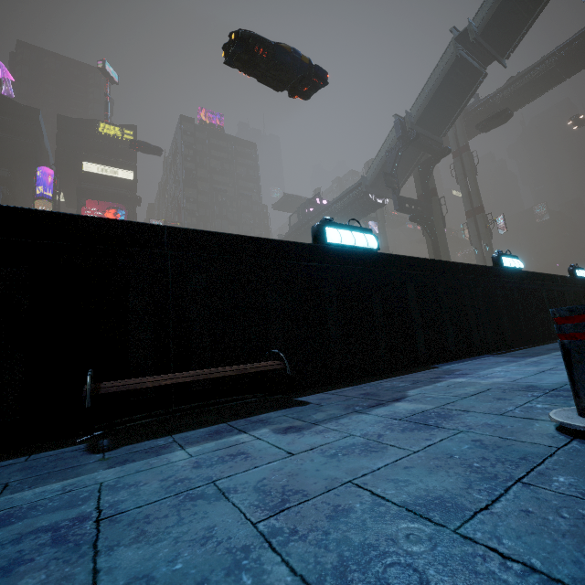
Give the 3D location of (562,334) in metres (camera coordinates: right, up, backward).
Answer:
(1.37, -0.21, -1.48)

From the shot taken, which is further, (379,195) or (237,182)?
(237,182)

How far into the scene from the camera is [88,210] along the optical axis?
155 feet

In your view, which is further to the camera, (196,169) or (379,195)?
(196,169)

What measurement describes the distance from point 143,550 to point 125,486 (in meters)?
0.57

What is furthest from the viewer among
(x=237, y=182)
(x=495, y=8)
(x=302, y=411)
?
(x=237, y=182)

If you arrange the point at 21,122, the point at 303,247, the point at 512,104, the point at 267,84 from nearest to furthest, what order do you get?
the point at 303,247 < the point at 267,84 < the point at 512,104 < the point at 21,122

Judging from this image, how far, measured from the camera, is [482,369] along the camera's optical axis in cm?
387

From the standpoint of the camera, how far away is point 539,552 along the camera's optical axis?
705mm

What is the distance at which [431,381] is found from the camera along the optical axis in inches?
131

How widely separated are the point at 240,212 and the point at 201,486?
65655mm

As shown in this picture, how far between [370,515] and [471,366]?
13.5ft

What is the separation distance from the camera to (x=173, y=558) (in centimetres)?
82

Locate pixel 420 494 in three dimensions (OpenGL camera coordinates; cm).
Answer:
(44, -70, -101)

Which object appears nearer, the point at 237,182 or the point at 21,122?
the point at 21,122

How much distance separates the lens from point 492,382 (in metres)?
2.91

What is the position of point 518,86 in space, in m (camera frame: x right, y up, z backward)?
(27.96, 25.48, -36.16)

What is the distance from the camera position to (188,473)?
1.40 m

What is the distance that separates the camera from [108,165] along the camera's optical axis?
169ft

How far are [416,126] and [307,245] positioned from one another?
30.8 m

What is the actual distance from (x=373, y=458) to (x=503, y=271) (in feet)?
26.4

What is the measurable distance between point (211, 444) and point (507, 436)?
64.4 inches

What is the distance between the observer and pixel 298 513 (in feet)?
3.20
